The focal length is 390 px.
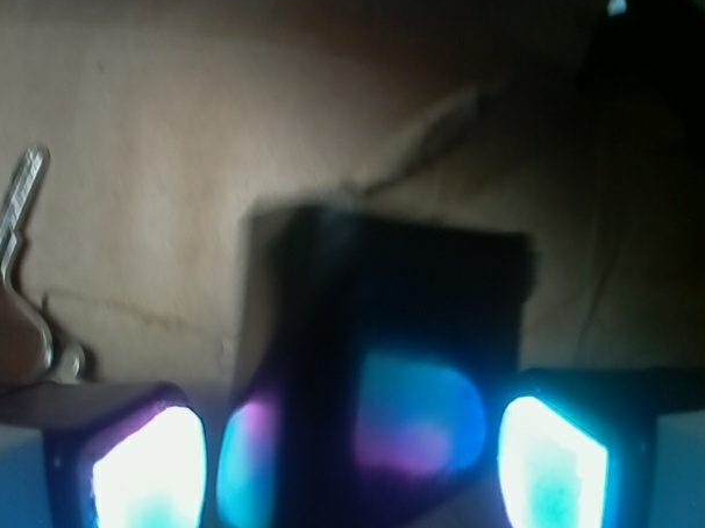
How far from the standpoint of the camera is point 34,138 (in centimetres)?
7.9

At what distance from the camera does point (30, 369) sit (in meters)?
0.074

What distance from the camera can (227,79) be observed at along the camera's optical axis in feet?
0.279

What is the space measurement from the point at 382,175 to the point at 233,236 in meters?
0.036

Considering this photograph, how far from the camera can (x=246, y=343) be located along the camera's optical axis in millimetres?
80

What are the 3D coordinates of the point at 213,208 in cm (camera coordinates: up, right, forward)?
(1.2, -3.0, 8.2)

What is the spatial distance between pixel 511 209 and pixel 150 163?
0.083 metres

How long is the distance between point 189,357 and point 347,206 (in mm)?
47

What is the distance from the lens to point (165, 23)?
8.4 centimetres

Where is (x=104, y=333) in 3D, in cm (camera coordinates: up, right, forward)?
(-1.5, -5.3, 7.7)

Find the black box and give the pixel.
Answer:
(383, 337)

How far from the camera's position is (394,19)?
0.091 meters

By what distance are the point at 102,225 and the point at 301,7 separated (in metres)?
0.068

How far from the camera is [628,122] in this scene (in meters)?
0.098

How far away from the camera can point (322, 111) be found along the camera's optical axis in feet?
0.286
